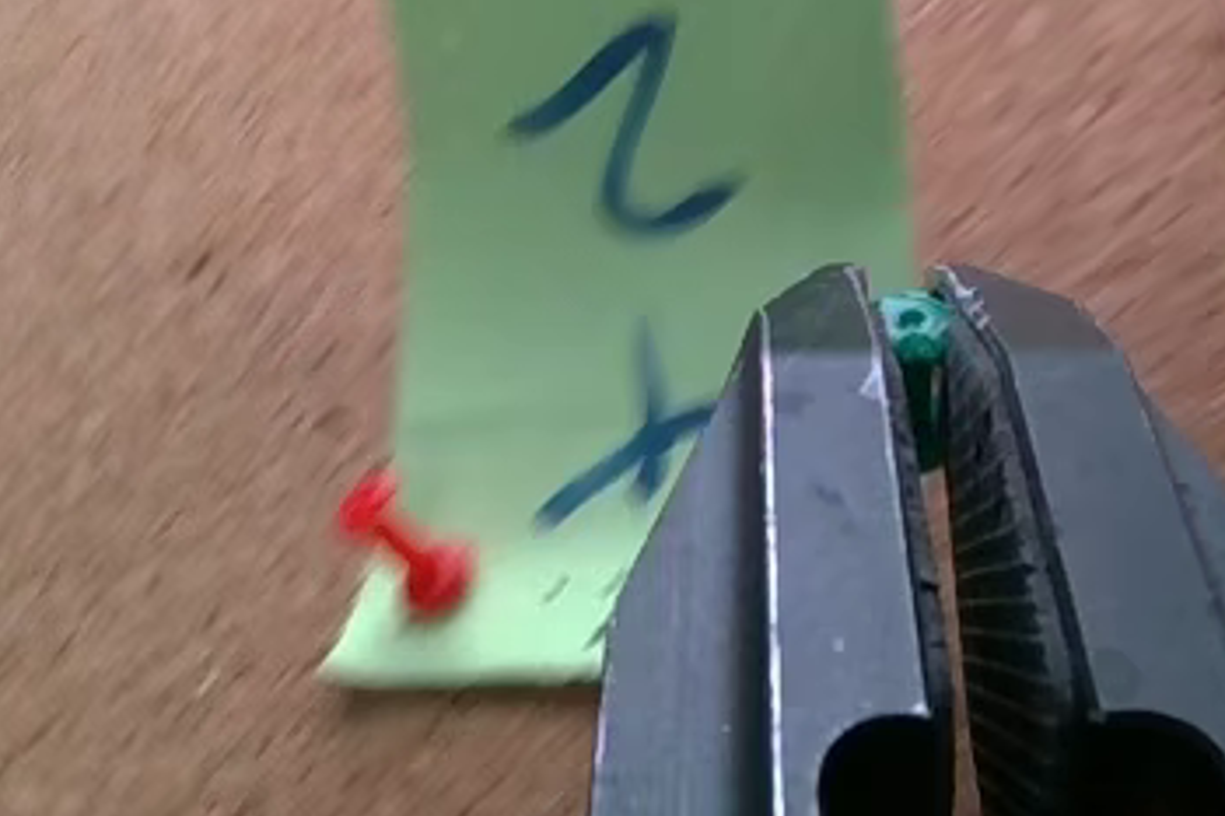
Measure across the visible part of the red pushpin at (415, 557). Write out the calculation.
True size ≈ 1.3 cm
Opposite edges: (351, 493), (460, 602)
Size in the image = √((460 - 351)² + (602 - 493)²) = 154 px
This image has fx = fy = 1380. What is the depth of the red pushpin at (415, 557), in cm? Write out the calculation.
Depth = focal length × true size / size in the image = 1380 × 1.3 / 154 = 11.6 cm
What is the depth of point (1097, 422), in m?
0.075
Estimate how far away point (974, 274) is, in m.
0.096
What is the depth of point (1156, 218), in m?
0.126
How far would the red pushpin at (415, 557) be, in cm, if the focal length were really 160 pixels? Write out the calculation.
Depth = focal length × true size / size in the image = 160 × 1.3 / 154 = 1.4 cm
